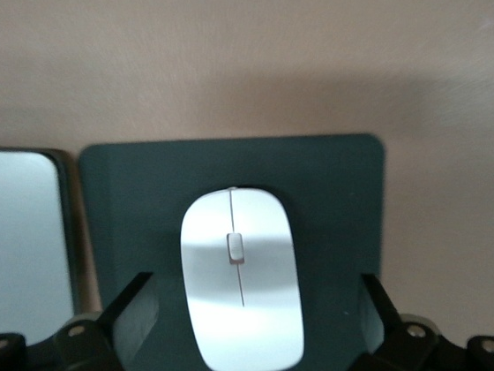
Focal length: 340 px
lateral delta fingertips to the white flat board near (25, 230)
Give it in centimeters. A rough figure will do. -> Around 12 cm to the left.
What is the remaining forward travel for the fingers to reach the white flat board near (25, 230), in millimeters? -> It's 8 mm.
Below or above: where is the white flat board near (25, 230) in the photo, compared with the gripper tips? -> The white flat board near (25, 230) appears above the gripper tips in the photo.
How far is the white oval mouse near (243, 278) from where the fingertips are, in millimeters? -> Roughly 14 mm.
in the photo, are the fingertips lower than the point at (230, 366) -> No.
